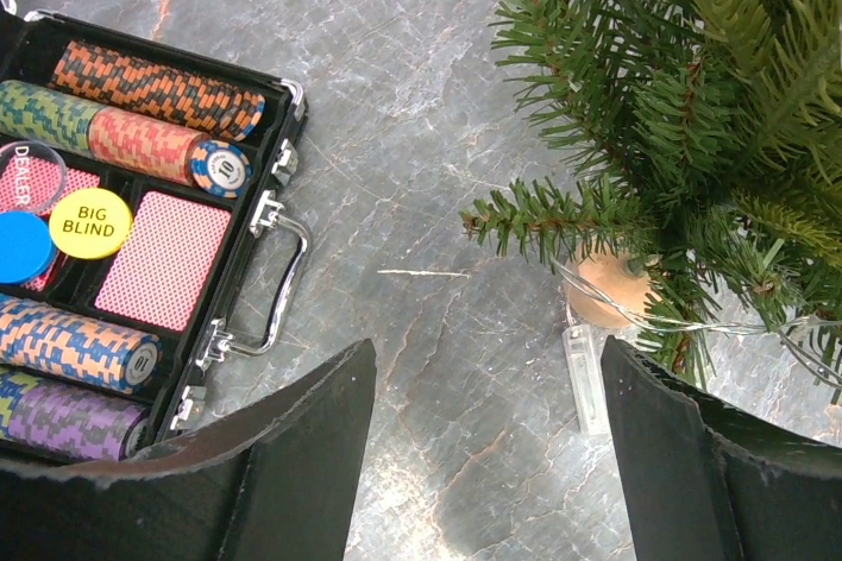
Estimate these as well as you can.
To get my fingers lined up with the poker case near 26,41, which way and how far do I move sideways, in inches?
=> Roughly 13.1 inches to the left.
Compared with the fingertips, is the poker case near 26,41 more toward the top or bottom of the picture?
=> The poker case near 26,41 is nearer the top of the picture than the fingertips.
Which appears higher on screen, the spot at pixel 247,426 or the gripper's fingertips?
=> The gripper's fingertips are higher in the picture.
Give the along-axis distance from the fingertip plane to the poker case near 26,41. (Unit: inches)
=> 11.5 inches in the pointing direction.
